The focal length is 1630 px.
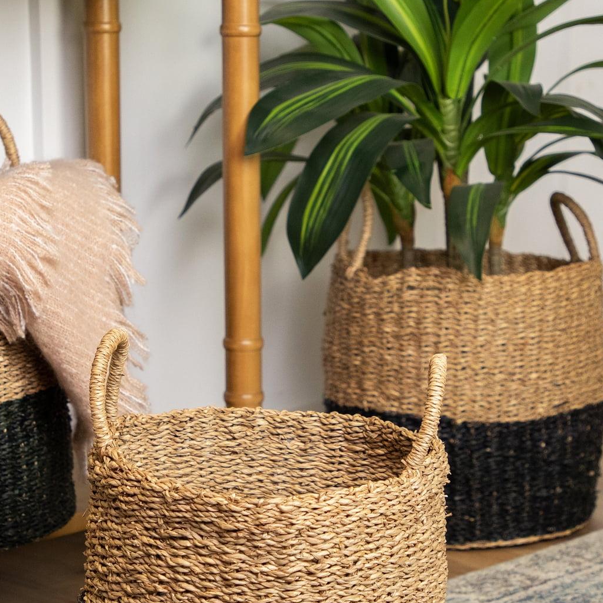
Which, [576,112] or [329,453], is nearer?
[329,453]

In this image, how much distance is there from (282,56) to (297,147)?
0.37 meters

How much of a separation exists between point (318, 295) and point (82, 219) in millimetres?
860

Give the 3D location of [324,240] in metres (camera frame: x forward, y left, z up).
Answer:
(1.81, -0.03, 0.07)

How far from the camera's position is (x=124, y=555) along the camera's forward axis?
128cm

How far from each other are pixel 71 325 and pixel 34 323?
0.12 feet

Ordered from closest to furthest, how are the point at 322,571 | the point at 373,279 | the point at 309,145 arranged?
1. the point at 322,571
2. the point at 373,279
3. the point at 309,145

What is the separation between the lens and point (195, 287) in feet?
7.48

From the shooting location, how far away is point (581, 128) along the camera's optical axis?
1.94m

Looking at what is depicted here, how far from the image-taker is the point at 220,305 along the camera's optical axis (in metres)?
2.31

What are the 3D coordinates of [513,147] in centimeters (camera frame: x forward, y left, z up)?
(209, -27, 20)

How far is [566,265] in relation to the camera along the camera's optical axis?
2075mm

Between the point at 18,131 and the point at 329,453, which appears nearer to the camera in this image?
the point at 329,453

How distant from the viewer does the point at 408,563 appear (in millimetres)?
1289

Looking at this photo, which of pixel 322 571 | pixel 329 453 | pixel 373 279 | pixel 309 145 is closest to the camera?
pixel 322 571

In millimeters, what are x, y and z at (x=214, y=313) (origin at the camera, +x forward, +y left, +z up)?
(2302, 123, -17)

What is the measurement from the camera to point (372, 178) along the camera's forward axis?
209 centimetres

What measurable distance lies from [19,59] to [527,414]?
2.56ft

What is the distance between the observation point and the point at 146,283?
1874 mm

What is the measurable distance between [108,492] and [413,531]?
0.80 feet

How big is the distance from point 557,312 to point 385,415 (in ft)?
0.80

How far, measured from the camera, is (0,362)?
1605 millimetres

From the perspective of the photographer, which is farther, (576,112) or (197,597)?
(576,112)
